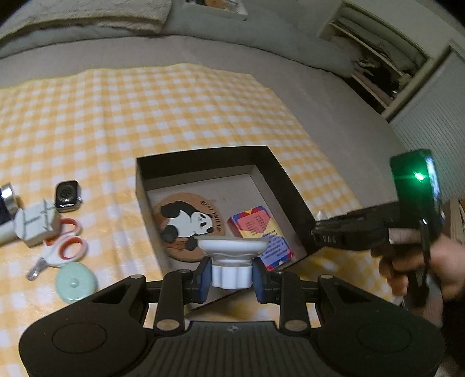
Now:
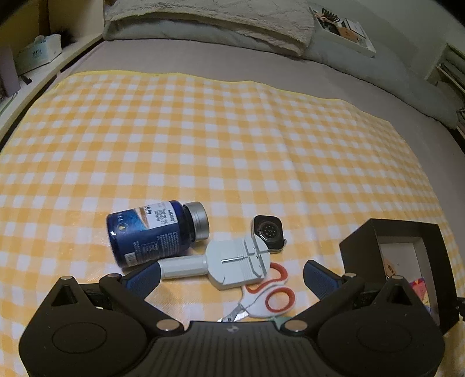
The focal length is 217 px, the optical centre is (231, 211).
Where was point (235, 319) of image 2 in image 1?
[39, 269]
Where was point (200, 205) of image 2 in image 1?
[10, 186]
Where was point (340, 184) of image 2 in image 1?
[154, 138]
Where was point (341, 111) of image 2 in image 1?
[180, 73]
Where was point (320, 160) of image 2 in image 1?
[137, 121]
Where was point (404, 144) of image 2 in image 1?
[266, 91]
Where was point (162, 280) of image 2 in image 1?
out of view
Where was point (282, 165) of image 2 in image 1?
[94, 136]
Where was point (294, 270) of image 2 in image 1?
[89, 222]
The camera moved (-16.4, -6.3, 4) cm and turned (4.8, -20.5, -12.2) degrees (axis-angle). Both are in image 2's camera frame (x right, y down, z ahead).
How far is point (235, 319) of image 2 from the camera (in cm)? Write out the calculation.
In image 1: (39, 269)
Lens distortion: too large to triangulate
Depth ≈ 19.3 cm
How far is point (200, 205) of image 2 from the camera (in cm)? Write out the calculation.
In image 1: (10, 186)
Lens distortion: too large to triangulate
Depth ≈ 20.9 cm
